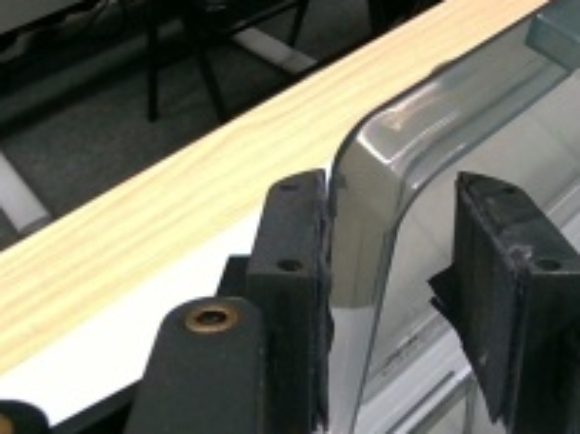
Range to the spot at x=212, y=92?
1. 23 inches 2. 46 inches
2.
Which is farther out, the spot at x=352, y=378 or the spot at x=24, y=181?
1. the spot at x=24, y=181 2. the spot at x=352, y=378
1.
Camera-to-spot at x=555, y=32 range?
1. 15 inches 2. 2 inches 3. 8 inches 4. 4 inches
4.
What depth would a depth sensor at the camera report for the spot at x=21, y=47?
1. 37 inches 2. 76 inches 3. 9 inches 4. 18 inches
2.
